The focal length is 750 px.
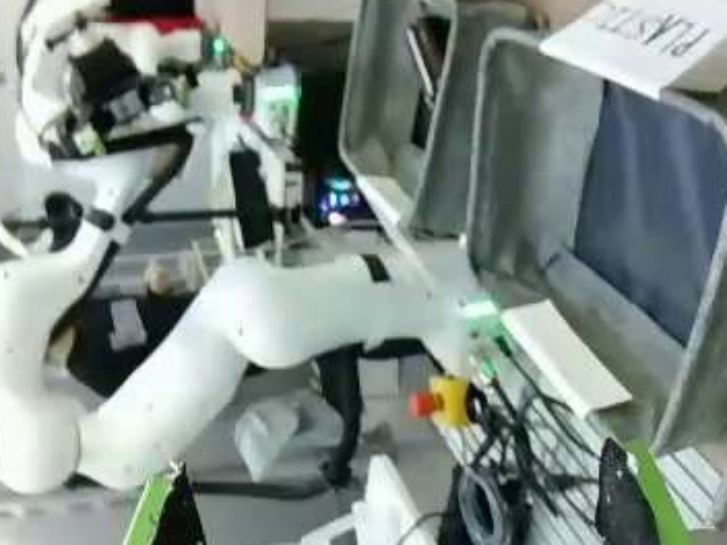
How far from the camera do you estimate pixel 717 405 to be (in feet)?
1.351

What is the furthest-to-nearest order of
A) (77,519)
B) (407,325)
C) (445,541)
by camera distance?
(77,519)
(445,541)
(407,325)

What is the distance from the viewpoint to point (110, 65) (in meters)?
0.737

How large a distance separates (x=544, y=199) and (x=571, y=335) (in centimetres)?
13.3

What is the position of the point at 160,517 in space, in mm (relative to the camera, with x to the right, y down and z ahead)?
(-35, 42, 123)

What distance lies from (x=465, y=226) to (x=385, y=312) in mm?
285

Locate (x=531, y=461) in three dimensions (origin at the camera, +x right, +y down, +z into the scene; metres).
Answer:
(0.225, 0.251, 0.968)

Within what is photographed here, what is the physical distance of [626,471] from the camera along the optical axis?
12.5 centimetres

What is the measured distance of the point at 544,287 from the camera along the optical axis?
0.630m

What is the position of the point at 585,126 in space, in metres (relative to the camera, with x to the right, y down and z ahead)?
(0.180, -0.119, 0.588)

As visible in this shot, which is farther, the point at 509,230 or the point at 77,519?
the point at 77,519

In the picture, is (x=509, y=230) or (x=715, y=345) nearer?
(x=715, y=345)

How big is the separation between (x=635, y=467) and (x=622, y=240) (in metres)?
0.468

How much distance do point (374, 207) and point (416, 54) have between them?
17.3 centimetres

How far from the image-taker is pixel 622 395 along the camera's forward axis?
492 mm

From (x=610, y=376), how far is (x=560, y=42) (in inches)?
9.19

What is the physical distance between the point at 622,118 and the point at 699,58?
16.8 centimetres

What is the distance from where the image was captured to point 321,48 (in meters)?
2.139

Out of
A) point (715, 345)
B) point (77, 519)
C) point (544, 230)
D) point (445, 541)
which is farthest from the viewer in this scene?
point (77, 519)

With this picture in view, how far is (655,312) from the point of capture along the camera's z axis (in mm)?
532

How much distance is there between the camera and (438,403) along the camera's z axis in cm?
113.5

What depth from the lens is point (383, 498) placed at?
1238mm

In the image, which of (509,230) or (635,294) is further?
(509,230)
